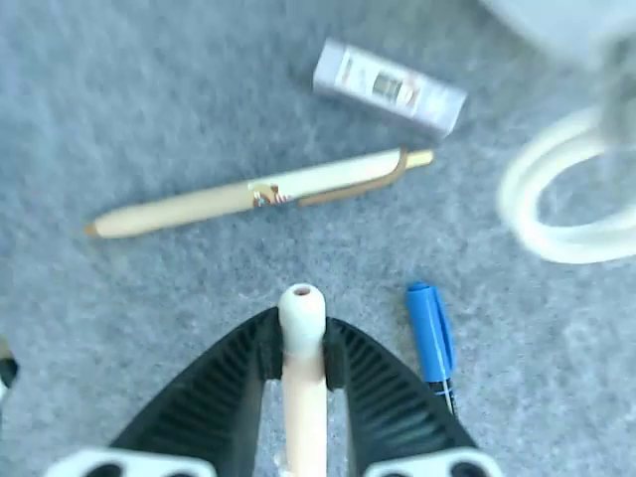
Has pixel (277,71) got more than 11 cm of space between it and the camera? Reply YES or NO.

YES

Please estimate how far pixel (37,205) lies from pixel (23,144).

2.5 cm

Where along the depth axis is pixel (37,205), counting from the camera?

18.3 cm

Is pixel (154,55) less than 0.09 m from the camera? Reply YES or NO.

NO

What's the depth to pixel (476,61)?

19.3 cm

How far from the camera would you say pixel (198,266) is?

18.8 cm

